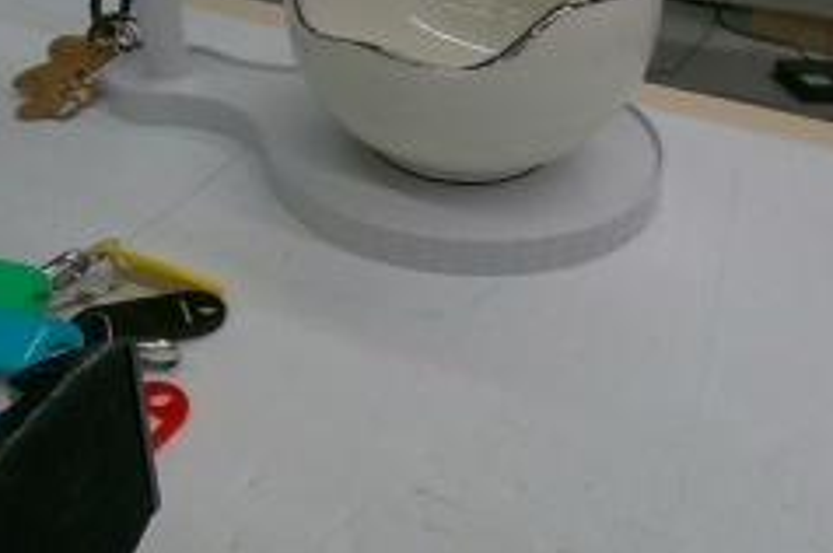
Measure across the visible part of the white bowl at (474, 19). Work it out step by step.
Actual size ≈ 12.0 cm
Edges: (295, 49), (649, 49)
Apparent size = 649 - 295 = 354 px
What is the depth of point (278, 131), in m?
0.31
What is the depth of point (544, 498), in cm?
19.9
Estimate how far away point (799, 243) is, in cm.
29.6
